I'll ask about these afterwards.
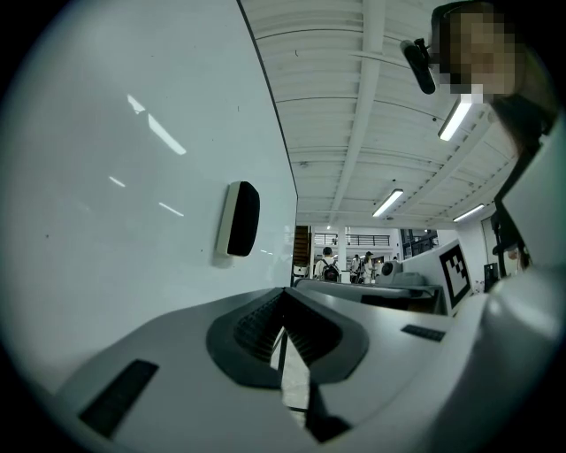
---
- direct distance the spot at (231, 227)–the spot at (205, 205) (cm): 5
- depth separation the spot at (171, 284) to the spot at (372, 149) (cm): 153
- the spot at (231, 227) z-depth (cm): 18
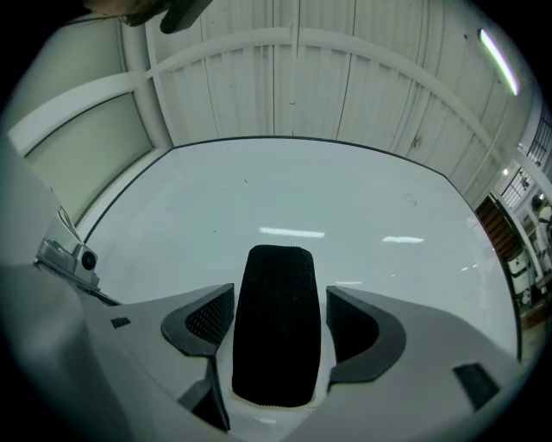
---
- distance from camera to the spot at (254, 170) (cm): 25
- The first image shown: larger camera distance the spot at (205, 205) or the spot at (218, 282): spot at (218, 282)
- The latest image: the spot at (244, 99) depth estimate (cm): 103
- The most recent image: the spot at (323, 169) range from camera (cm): 25
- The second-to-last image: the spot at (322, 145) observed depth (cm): 177
